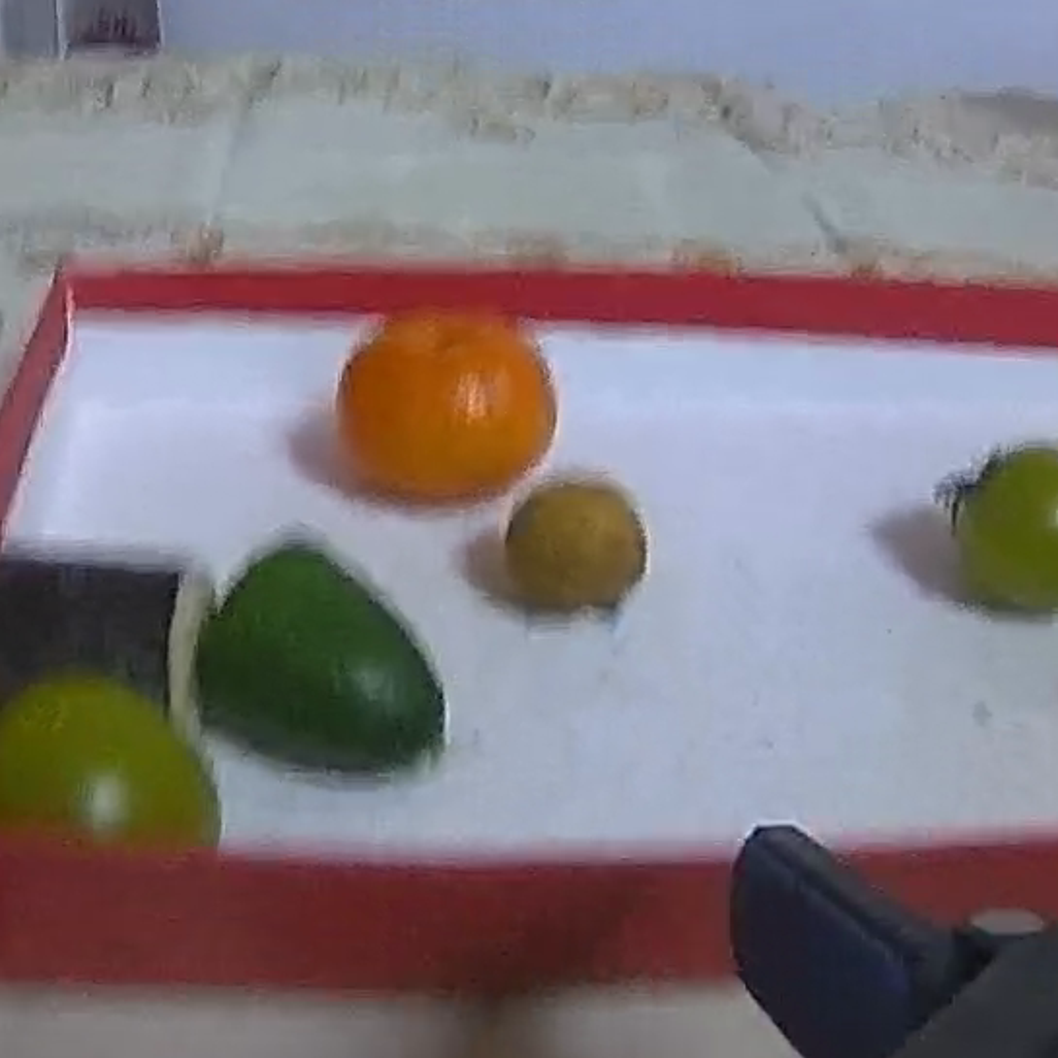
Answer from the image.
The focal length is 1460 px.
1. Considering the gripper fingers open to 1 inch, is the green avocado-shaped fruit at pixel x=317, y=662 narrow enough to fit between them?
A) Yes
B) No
B
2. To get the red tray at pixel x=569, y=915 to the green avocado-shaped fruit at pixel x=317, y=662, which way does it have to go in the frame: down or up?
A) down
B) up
B
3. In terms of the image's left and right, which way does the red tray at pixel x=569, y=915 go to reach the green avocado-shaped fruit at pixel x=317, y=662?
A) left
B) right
A
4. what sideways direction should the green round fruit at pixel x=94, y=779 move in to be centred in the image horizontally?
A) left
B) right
B
